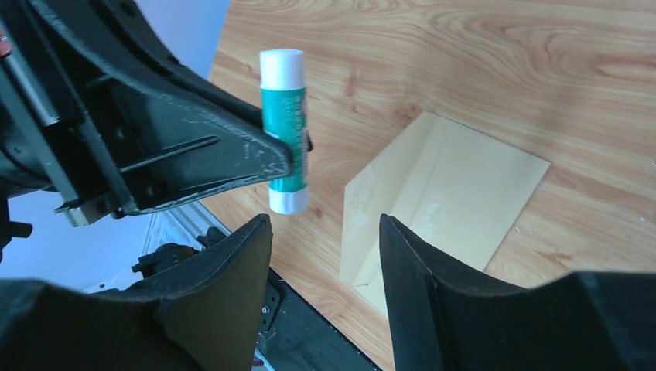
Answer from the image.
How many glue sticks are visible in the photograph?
There is one glue stick visible.
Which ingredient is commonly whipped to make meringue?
Egg whites.
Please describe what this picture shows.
A black robotic gripper holds a small teal and white tube above a wooden surface on which a flat beige item lies, while two dark gripper fingers appear in the foreground.
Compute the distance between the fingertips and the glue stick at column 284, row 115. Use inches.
1.9
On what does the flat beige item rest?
On a wooden surface.
